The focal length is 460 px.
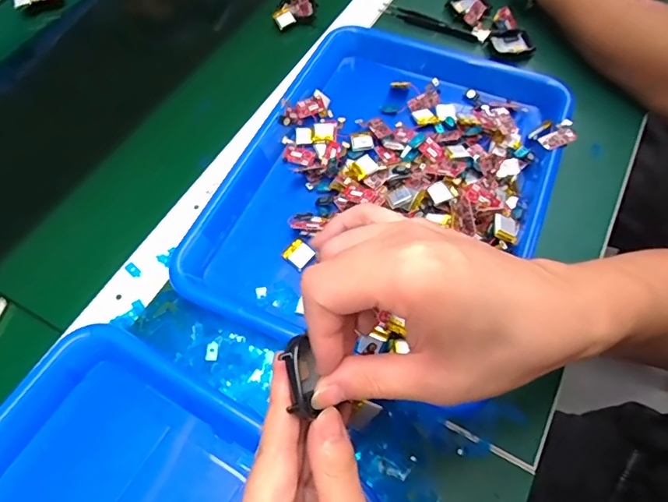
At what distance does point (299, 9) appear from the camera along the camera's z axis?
20.65 inches

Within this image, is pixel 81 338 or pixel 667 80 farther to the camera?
pixel 667 80

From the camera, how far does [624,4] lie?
448 millimetres

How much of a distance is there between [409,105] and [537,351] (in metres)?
0.318

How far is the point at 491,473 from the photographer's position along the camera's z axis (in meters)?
0.303

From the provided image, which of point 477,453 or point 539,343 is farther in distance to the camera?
point 477,453

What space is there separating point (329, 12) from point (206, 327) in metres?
1.171

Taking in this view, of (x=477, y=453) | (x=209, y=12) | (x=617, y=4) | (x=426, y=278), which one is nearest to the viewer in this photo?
(x=426, y=278)

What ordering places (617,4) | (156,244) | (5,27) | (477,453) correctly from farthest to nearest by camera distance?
(5,27)
(617,4)
(156,244)
(477,453)

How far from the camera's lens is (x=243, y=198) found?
0.401 metres

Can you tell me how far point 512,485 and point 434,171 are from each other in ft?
0.760

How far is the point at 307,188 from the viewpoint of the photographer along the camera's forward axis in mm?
408

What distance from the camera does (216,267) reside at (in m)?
0.374

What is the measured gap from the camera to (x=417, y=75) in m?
0.468

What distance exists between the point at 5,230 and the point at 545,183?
1006 mm

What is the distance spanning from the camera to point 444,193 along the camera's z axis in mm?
367

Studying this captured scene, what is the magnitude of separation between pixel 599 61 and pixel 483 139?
0.504 ft

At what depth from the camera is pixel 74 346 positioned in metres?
0.317

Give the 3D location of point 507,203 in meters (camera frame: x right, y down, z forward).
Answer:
(0.147, -0.041, 0.392)

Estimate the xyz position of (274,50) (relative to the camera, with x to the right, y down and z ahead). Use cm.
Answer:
(-6.8, -22.8, 52.6)

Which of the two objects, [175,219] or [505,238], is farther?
[175,219]

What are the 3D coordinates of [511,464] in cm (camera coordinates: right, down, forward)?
(11.7, 14.1, 30.5)

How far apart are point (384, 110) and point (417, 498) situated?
13.15 inches
